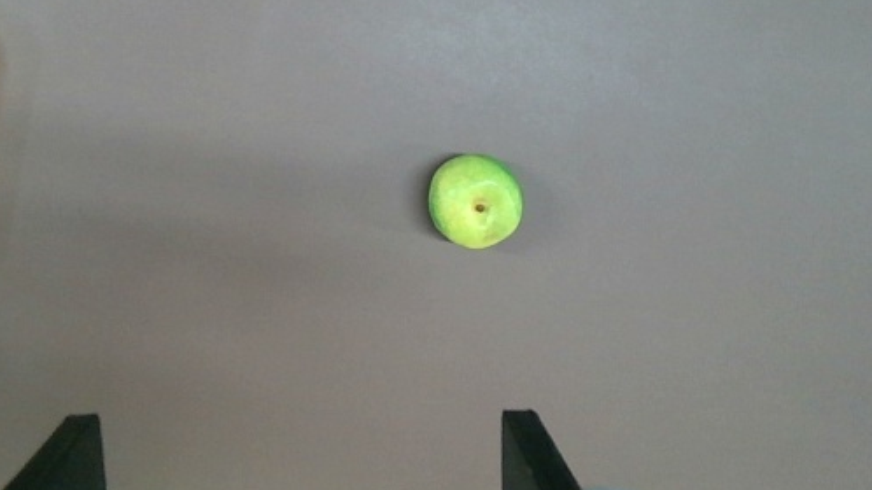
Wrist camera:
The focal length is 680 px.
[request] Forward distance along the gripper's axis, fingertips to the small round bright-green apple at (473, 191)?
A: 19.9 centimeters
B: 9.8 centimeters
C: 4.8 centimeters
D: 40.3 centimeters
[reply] D: 40.3 centimeters
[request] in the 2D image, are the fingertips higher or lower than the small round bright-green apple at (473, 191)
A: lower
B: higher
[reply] A: lower
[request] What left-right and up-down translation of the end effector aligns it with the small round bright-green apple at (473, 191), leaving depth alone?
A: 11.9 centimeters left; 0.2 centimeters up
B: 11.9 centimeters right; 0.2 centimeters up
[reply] B: 11.9 centimeters right; 0.2 centimeters up
